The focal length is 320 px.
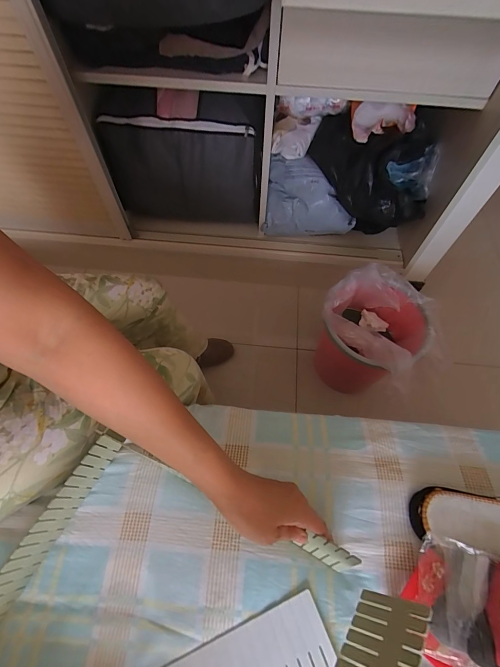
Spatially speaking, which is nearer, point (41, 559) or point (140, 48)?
point (41, 559)

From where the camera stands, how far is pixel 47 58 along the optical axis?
0.607m

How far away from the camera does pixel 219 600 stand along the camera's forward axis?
13.54 inches

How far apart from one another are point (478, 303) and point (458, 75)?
1052mm

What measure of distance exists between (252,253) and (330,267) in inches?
10.33

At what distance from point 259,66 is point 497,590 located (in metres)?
0.944

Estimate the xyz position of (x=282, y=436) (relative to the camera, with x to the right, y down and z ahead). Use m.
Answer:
(0.045, 0.144, 0.441)

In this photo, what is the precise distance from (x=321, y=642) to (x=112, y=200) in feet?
3.357

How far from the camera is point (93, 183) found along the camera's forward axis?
859mm

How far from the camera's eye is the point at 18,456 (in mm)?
358

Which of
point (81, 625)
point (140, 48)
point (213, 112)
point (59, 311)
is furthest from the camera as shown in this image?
point (213, 112)

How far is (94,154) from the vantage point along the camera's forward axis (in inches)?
30.93

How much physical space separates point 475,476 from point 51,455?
528 millimetres

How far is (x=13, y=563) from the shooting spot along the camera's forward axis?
31.8cm

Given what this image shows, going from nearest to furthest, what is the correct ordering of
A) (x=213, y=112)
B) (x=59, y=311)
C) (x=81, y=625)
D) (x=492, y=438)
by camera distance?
1. (x=59, y=311)
2. (x=81, y=625)
3. (x=492, y=438)
4. (x=213, y=112)

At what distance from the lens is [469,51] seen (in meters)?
0.552

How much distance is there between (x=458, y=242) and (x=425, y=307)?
2.916ft

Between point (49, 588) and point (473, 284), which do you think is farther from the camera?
point (473, 284)

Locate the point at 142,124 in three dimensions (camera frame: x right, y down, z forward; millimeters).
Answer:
(-279, -544, 821)

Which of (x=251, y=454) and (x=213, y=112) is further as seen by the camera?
(x=213, y=112)

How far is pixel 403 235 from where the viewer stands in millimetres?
1048

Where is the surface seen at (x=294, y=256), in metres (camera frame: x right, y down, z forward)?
(0.147, -0.255, 1.040)

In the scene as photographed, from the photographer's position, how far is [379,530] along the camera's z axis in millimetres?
378
